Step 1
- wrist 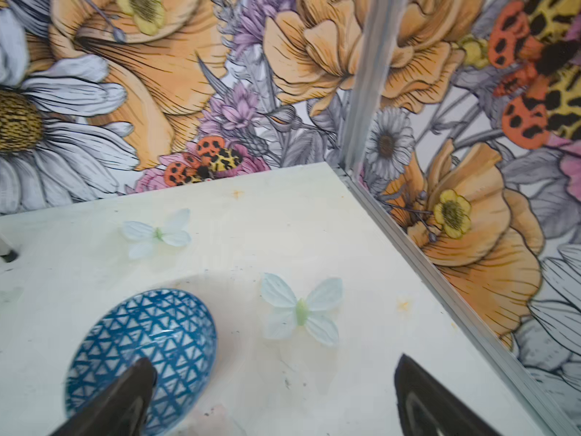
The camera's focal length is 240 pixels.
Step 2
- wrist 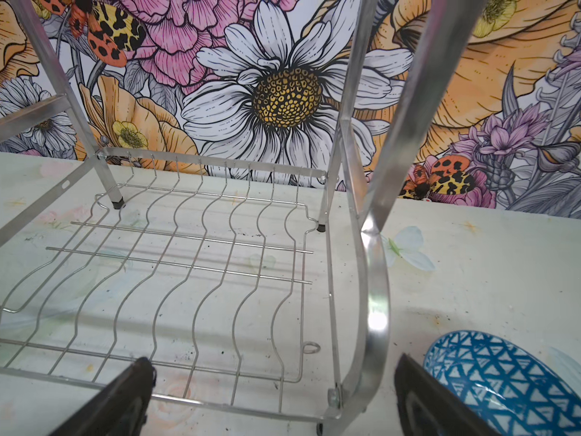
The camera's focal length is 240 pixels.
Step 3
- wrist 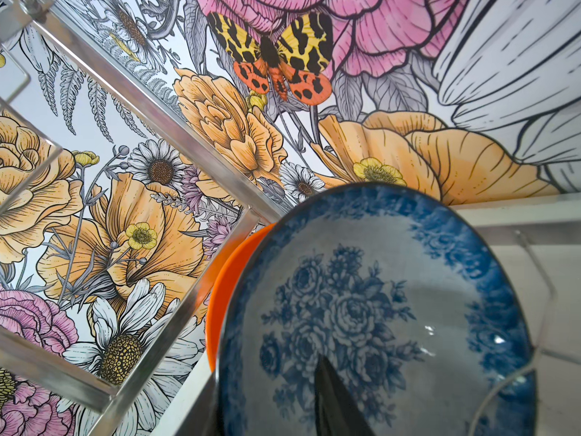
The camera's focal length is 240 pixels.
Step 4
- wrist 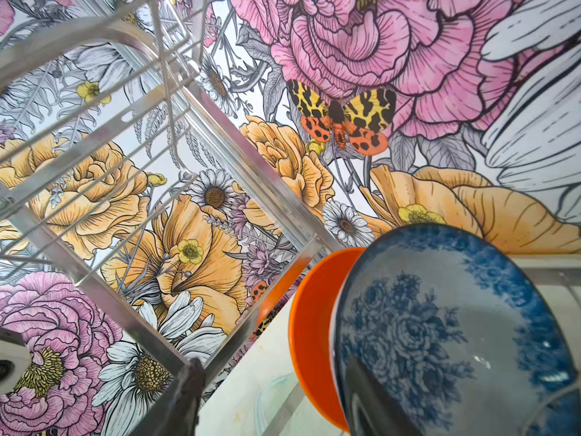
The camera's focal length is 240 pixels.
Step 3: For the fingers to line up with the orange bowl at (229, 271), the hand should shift 2.2 cm left.
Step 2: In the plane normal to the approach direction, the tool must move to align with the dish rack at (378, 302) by 5.3 cm right and 0.5 cm up.
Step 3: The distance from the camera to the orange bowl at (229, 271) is 13.3 cm.
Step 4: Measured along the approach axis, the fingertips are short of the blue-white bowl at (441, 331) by 4.6 cm.
